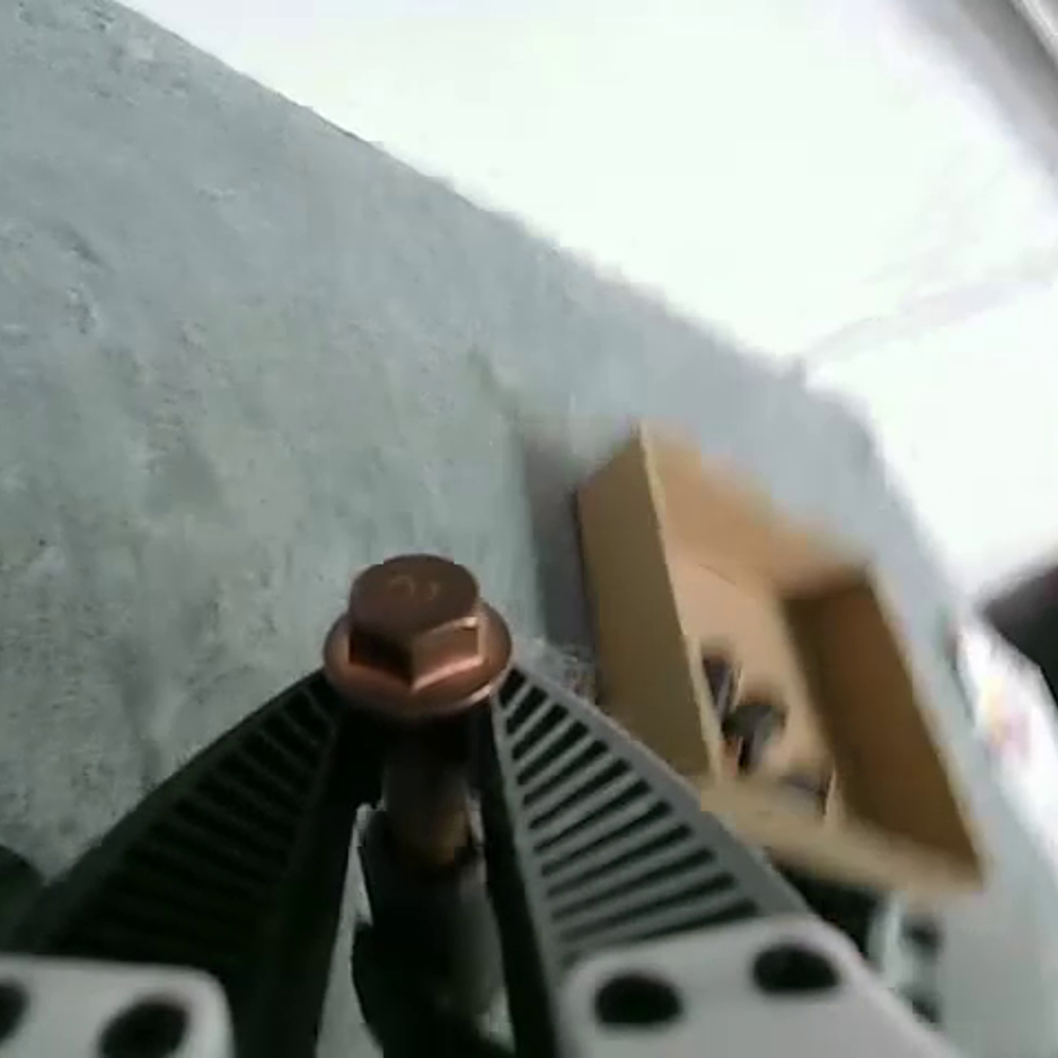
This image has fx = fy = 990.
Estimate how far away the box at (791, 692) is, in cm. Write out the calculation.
Real span ≈ 19.8 cm
Endpoints: (580, 491), (981, 873)
Span in the image = sqrt((981 - 580)^2 + (873 - 491)^2) = 554 px
Depth = focal length * real span / span in the image = 990 * 19.8 / 554 = 35.4 cm
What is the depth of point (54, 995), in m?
0.07
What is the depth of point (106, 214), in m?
0.29
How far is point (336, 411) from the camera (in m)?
0.31
